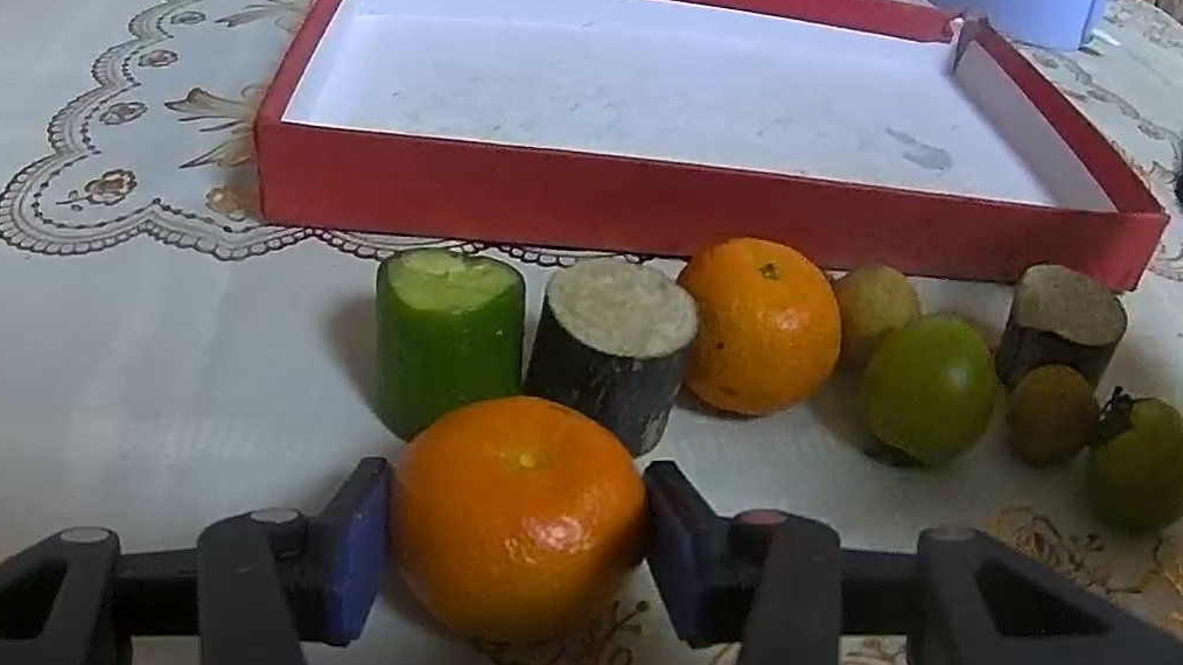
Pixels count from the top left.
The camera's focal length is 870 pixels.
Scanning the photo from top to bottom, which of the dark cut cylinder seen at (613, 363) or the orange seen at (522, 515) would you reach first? the dark cut cylinder
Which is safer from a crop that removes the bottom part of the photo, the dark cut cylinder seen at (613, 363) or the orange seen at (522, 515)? the dark cut cylinder
